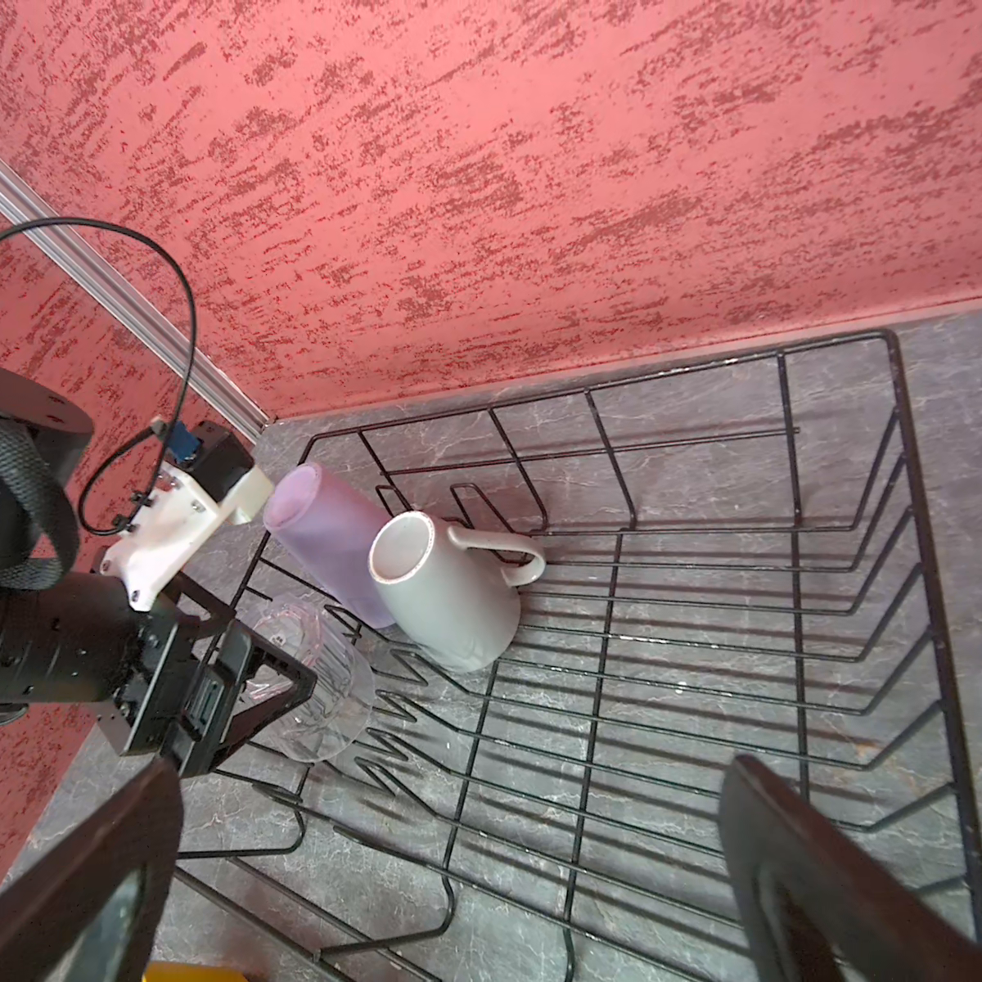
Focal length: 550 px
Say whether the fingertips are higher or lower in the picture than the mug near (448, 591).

lower

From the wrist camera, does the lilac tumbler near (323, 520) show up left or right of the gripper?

left

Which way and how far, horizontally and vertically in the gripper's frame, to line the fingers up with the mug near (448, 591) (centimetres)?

right by 0.2 cm, down by 13.1 cm

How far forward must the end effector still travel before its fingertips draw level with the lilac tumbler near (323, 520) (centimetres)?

roughly 29.0 cm

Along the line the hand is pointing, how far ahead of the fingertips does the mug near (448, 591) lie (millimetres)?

roughly 227 mm

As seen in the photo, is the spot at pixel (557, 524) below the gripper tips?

no

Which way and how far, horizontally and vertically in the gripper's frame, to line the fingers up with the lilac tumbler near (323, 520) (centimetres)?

left by 9.1 cm, down by 11.8 cm

